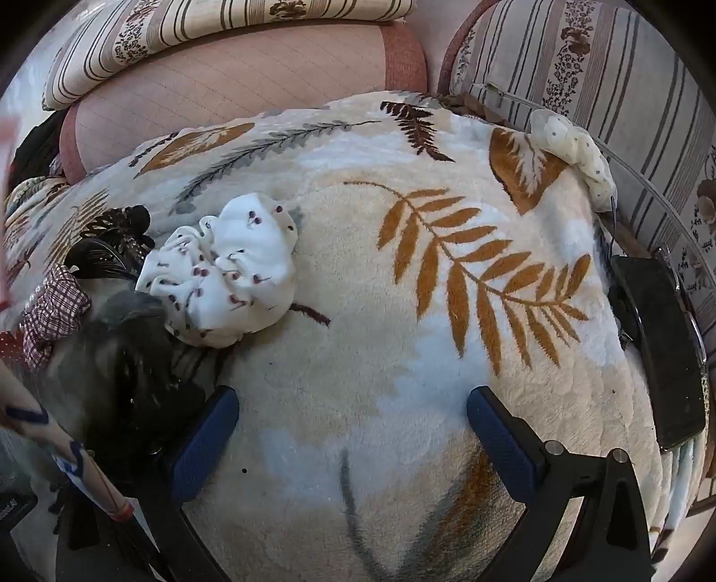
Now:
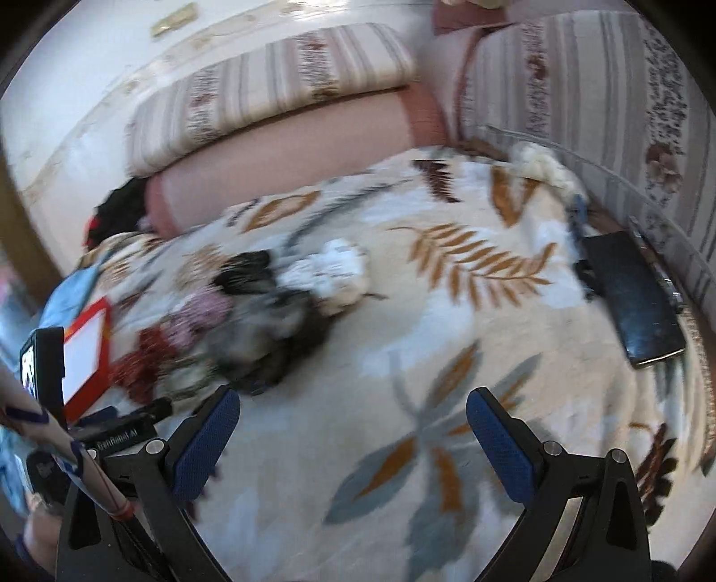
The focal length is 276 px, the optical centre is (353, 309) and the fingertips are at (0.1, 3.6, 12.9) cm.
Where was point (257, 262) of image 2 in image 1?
[121, 229]
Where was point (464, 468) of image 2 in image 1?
out of view
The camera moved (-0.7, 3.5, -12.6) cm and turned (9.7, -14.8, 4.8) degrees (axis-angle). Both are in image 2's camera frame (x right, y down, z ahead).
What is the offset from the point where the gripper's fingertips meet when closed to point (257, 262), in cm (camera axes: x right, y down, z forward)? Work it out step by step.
In image 1: (121, 229)
Lens distortion: too large to triangulate
Depth ≈ 29.2 cm
Right of the camera ≈ -10.7 cm
Down from the camera ≈ -5.2 cm
From the fingertips = (right, down, depth) − fingertips = (-10.7, -5.2, 29.2) − (0.1, 3.6, 12.9) = (-10.8, -8.8, 16.3) cm
Between the fingers? no
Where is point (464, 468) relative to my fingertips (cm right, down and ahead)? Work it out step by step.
In image 1: out of view, so can't triangulate
Depth ≈ 12.9 cm
Right of the camera ≈ 6.4 cm
Down from the camera ≈ 9.1 cm
From the fingertips = (right, down, depth) − fingertips = (6.4, 9.1, 12.9) − (0.1, 3.6, 12.9) = (6.3, 5.5, 0.0) cm
Between the fingers? no
